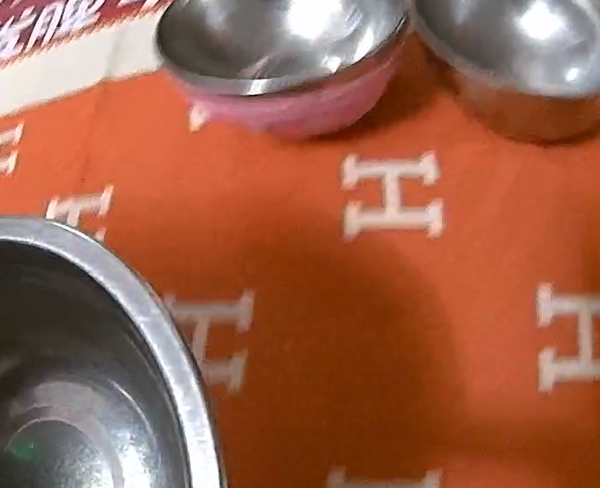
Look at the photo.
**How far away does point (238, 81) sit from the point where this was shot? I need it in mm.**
217 mm, roughly.

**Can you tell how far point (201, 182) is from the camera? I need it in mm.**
Approximately 277 mm.

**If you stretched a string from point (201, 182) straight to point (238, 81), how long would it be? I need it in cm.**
Estimated: 8 cm.

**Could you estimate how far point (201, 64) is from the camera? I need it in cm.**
Around 25 cm.

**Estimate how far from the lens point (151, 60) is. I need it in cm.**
Roughly 34 cm.

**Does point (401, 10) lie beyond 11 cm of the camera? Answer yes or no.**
Yes

